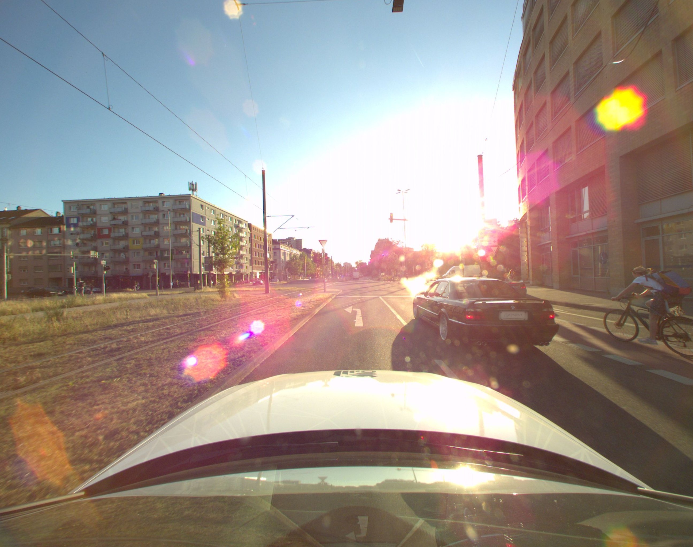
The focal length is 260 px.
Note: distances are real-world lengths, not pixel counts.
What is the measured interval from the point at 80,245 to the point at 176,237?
23.1 meters

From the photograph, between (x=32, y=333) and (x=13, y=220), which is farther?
(x=13, y=220)

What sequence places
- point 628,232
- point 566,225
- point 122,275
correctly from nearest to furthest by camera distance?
1. point 628,232
2. point 566,225
3. point 122,275

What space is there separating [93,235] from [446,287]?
8147cm

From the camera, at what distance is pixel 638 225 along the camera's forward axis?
41.3ft

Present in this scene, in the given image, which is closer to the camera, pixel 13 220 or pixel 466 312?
pixel 466 312

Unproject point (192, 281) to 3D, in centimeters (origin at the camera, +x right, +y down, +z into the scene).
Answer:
(-3608, 214, 5880)

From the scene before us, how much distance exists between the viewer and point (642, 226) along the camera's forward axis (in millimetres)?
12499

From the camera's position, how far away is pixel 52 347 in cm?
626

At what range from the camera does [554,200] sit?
18.5m

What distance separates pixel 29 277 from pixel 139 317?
274ft

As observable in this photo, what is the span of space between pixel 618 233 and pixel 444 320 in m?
13.7

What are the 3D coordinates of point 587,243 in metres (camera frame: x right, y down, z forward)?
(15.36, -1.83, 16.85)

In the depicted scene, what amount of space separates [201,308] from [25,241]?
83.8 metres

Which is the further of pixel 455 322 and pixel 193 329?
pixel 193 329

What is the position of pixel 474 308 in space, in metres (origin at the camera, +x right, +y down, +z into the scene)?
(2.19, 0.63, 4.62)

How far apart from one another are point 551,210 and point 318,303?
60.0 feet

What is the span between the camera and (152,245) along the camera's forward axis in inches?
2290

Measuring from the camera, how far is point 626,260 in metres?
12.7

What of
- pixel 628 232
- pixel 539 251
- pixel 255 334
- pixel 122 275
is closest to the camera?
pixel 255 334

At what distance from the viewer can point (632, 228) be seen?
12.6 meters

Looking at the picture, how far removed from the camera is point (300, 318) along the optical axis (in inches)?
328

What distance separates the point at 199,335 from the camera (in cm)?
675
